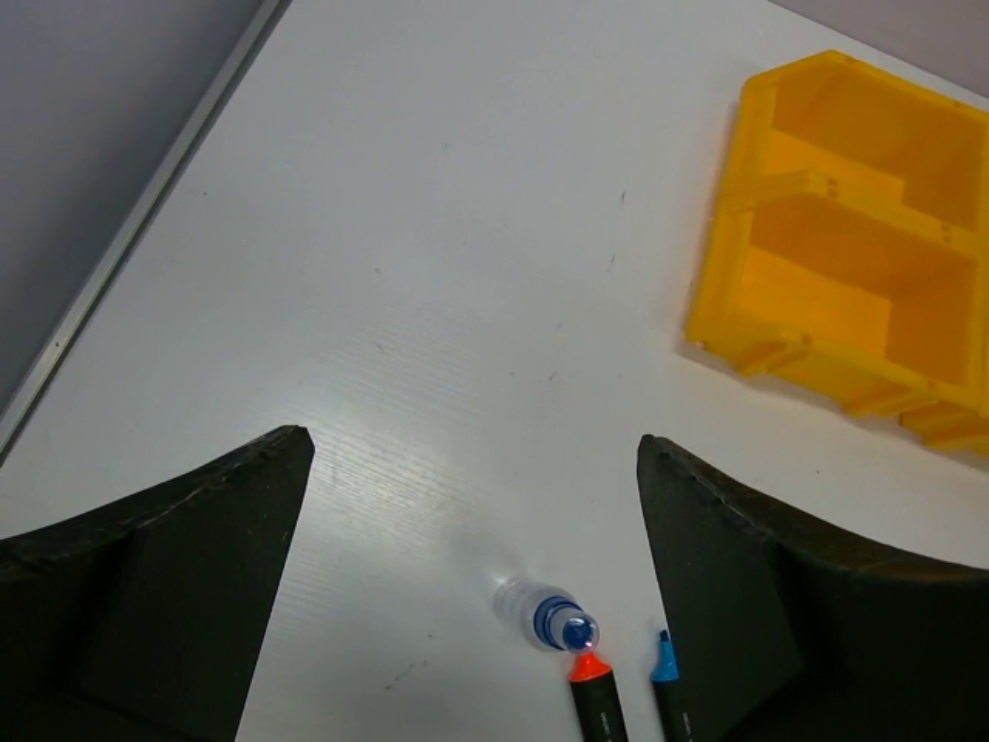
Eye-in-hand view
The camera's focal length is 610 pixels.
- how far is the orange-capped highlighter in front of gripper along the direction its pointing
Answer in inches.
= 0.4
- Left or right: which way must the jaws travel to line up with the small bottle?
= right
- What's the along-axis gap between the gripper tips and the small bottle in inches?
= 0.5
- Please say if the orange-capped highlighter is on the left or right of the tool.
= right
